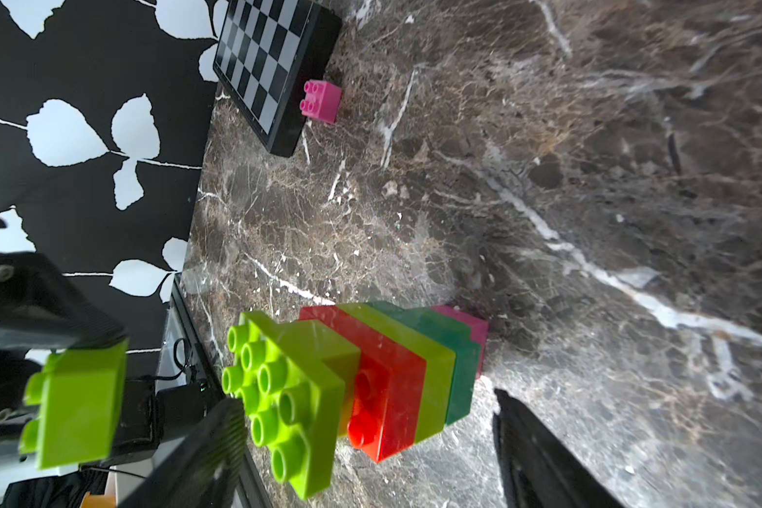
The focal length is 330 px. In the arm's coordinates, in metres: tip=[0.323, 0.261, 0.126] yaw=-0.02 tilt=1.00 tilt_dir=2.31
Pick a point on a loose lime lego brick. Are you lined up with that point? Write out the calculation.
Loose lime lego brick: pixel (74, 403)
Spot straight below the gripper: (527, 359)
Error right in the picture ≈ -0.085 m
Error up in the picture ≈ -0.005 m
Picture right, in the arm's axes = (cos(yaw), sin(yaw)) = (cos(-0.02), sin(-0.02)) = (1.000, -0.020)
Picture up, in the arm's axes = (-sin(yaw), cos(yaw)) = (0.020, 1.000)
Move = error right · picture right + error up · picture up = -0.085 · (1.000, -0.020) + (-0.005) · (0.020, 1.000) = (-0.085, -0.003) m
Goal = tip + move = (0.323, 0.261) + (-0.085, -0.003) = (0.238, 0.258) m
Distance to move = √((-0.085)² + (-0.003)²) = 0.085 m
Lined up (within 0.02 m)? 0.085 ≥ 0.02, so no
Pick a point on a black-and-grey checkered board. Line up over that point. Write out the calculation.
Black-and-grey checkered board: pixel (272, 58)
Spot straight below the gripper: (527, 359)
Error right in the picture ≈ -0.234 m
Error up in the picture ≈ 0.267 m
Picture right, in the arm's axes = (cos(yaw), sin(yaw)) = (cos(-0.02), sin(-0.02)) = (1.000, -0.020)
Picture up, in the arm's axes = (-sin(yaw), cos(yaw)) = (0.020, 1.000)
Move = error right · picture right + error up · picture up = -0.234 · (1.000, -0.020) + 0.267 · (0.020, 1.000) = (-0.229, 0.272) m
Goal = tip + move = (0.323, 0.261) + (-0.229, 0.272) = (0.094, 0.533) m
Distance to move = √((-0.229)² + 0.272²) = 0.356 m
Lined up already (within 0.02 m)? 0.356 ≥ 0.02, so no
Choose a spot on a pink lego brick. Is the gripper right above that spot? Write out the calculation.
Pink lego brick: pixel (321, 99)
Spot straight below the gripper: (527, 359)
Error right in the picture ≈ -0.155 m
Error up in the picture ≈ 0.192 m
Picture right, in the arm's axes = (cos(yaw), sin(yaw)) = (cos(-0.02), sin(-0.02)) = (1.000, -0.020)
Picture up, in the arm's axes = (-sin(yaw), cos(yaw)) = (0.020, 1.000)
Move = error right · picture right + error up · picture up = -0.155 · (1.000, -0.020) + 0.192 · (0.020, 1.000) = (-0.151, 0.195) m
Goal = tip + move = (0.323, 0.261) + (-0.151, 0.195) = (0.172, 0.456) m
Distance to move = √((-0.151)² + 0.195²) = 0.247 m
Lined up (within 0.02 m)? 0.247 ≥ 0.02, so no
